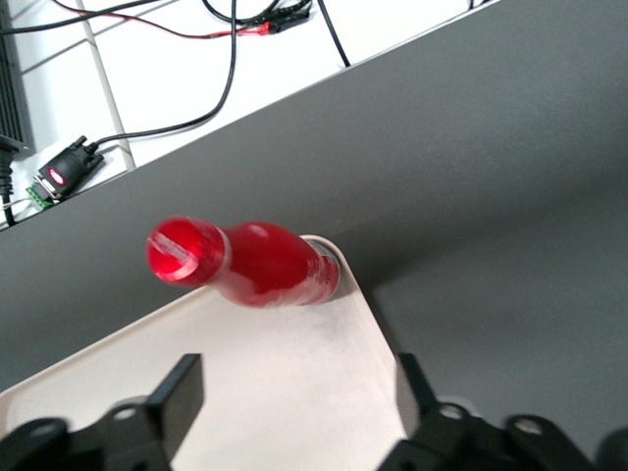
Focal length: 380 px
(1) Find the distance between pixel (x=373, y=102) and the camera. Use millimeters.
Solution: 334 mm
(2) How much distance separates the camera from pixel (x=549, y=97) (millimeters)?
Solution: 310 mm
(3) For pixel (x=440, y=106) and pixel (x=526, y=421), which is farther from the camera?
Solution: Pixel (x=440, y=106)
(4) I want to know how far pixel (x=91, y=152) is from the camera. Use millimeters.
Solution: 376 mm
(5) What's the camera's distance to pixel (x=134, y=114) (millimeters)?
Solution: 387 mm
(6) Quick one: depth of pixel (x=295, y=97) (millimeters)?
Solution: 347 mm
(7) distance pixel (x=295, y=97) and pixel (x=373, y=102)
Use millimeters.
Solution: 71 mm
